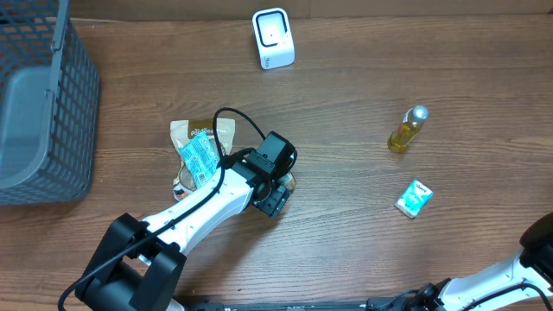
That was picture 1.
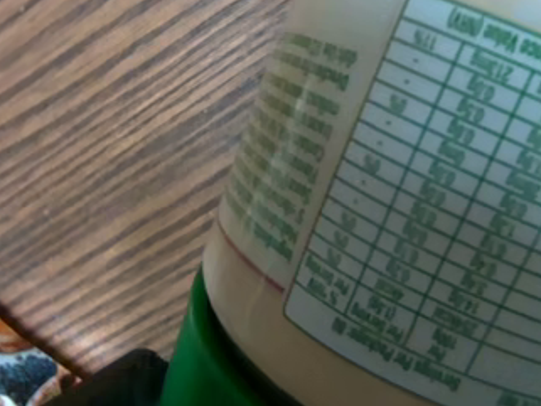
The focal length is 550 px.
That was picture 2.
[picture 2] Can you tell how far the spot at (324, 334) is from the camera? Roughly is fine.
0.06 m

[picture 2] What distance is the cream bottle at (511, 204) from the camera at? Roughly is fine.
0.05 m

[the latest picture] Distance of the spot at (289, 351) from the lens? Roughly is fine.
0.06 m

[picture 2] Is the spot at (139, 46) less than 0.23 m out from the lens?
yes

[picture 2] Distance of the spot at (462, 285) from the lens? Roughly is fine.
0.06 m

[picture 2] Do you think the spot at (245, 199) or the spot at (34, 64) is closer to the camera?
the spot at (245, 199)

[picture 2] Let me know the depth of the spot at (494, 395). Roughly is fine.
0.06 m

